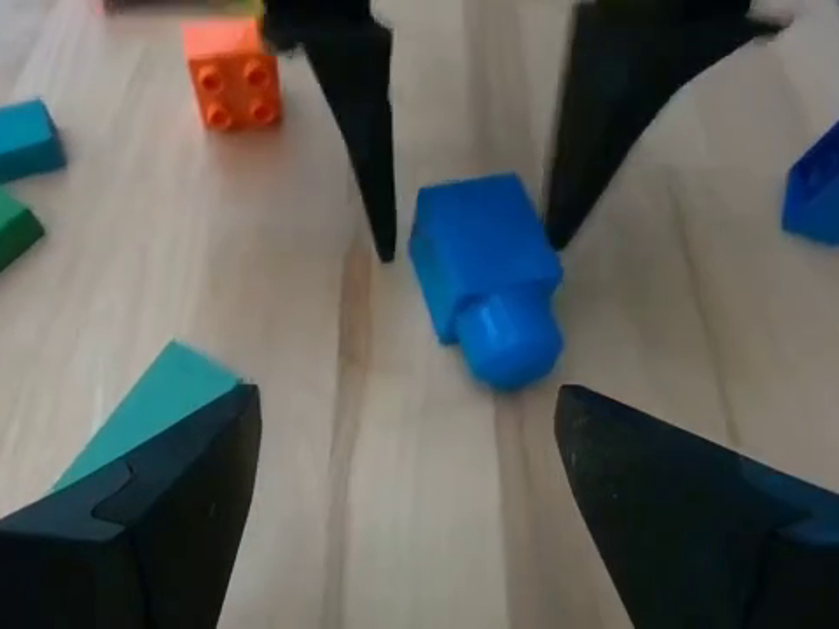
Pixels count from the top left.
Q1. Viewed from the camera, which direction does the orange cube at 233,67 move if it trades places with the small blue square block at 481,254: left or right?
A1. Right.

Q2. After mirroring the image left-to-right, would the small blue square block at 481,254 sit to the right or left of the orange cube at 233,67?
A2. Left.

